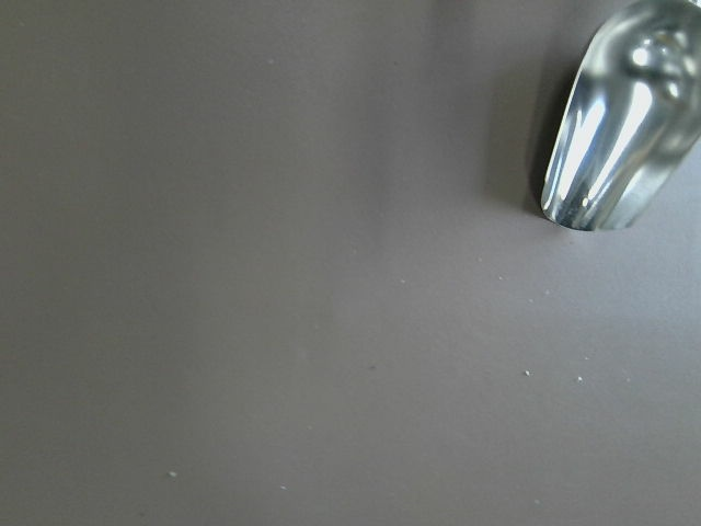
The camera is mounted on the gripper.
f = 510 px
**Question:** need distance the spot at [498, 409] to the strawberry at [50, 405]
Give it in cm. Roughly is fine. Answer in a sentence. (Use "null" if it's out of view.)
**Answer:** null

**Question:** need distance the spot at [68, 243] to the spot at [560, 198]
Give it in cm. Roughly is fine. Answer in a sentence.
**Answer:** Taking depth into account, the spot at [68, 243] and the spot at [560, 198] are 30 centimetres apart.

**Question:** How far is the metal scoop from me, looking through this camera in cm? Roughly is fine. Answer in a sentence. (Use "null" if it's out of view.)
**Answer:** The metal scoop has a depth from the camera of 33 centimetres.

